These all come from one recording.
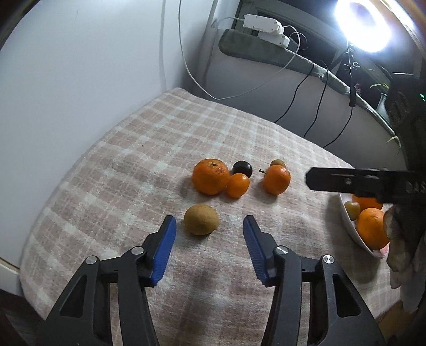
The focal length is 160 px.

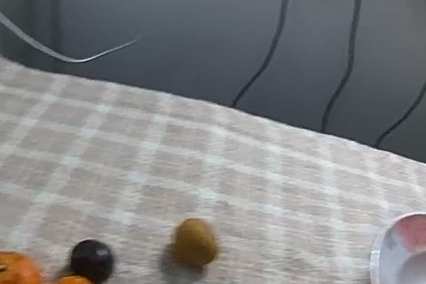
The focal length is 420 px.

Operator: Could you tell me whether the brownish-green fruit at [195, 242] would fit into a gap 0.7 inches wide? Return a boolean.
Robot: false
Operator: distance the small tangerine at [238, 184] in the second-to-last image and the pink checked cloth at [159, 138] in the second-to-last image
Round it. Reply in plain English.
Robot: Best guess: 5 inches.
